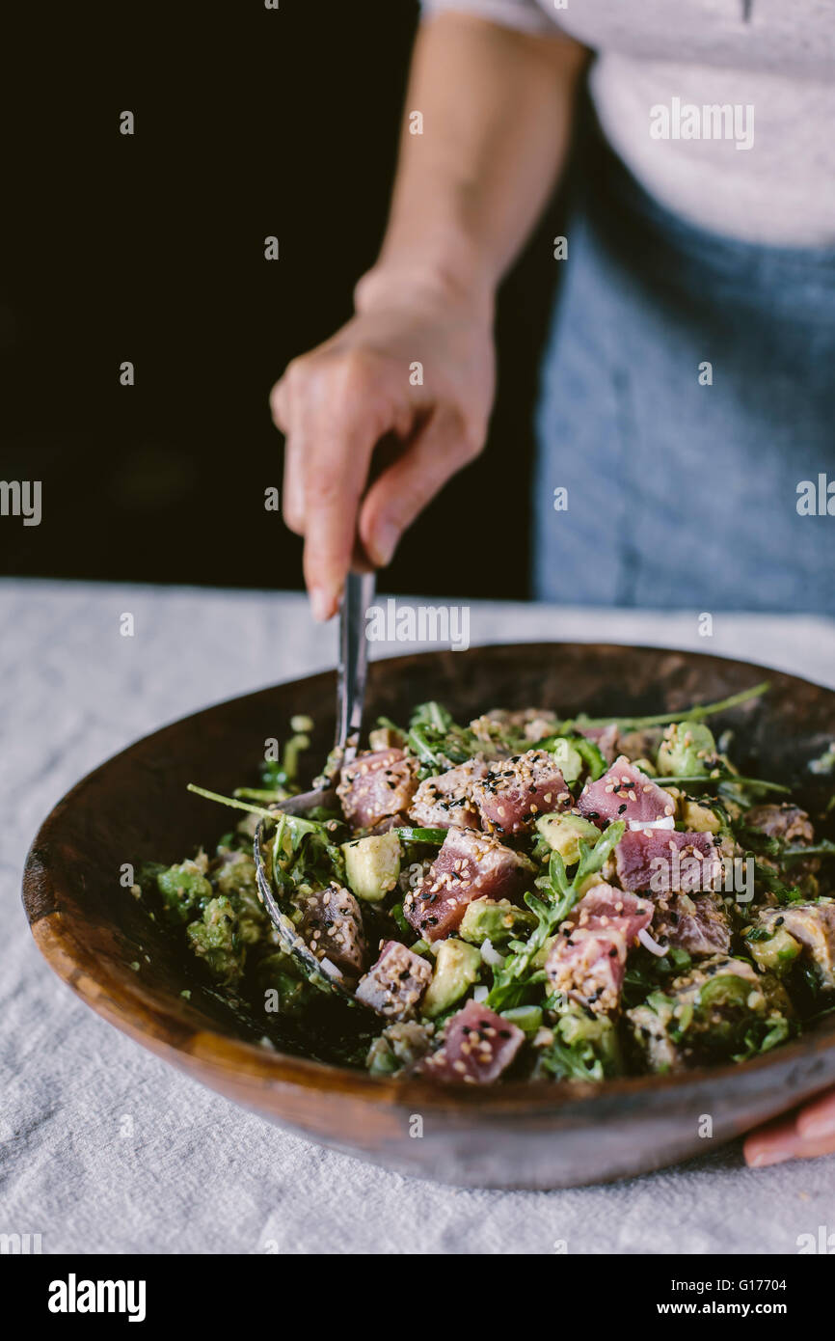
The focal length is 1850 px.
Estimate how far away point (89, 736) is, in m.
0.85
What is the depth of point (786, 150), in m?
0.83
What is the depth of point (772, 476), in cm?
96.3
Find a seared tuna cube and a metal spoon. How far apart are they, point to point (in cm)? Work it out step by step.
Seared tuna cube: pixel (466, 881), depth ≈ 59.8 cm
Metal spoon: pixel (343, 746), depth ≈ 70.4 cm
Difference across the image ≈ 5.9 cm
Depth difference = 70.4 - 59.8 = 10.6 cm
Total distance = √(difference across the image² + depth difference²) = √(5.9² + 10.6²) = 12.1 cm
